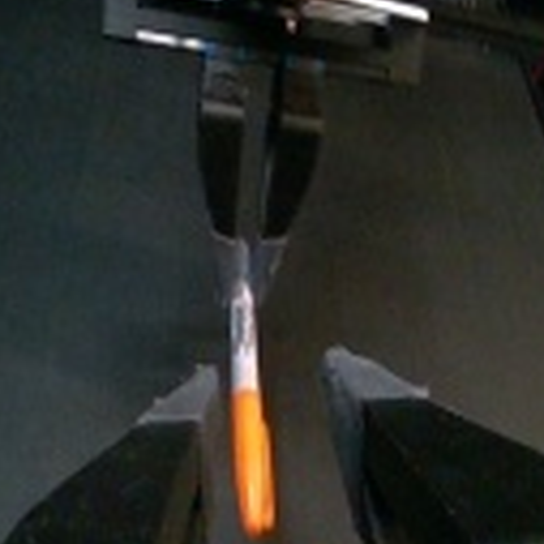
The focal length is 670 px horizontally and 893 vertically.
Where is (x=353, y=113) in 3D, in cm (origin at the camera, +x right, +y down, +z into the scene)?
(6.9, -10.0, 57.0)

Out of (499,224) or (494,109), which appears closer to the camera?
(499,224)

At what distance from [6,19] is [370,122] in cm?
30.6

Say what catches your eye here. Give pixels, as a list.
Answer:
- cap (254, 456)

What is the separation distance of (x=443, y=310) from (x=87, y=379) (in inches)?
9.59

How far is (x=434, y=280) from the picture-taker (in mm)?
485

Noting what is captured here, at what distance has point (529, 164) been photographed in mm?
586

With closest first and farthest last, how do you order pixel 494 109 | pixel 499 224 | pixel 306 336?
pixel 306 336 < pixel 499 224 < pixel 494 109

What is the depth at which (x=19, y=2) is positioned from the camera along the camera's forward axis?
21.75 inches

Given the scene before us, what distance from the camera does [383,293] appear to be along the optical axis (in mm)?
467

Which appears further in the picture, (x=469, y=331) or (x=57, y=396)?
(x=469, y=331)

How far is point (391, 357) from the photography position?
43.8 cm

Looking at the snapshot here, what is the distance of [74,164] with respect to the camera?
0.468 metres

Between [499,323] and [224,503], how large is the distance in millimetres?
229

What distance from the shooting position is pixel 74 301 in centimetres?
40.6

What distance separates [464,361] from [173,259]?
0.656 ft

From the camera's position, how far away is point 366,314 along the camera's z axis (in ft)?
1.485

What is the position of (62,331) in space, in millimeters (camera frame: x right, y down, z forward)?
(-124, 26, 393)
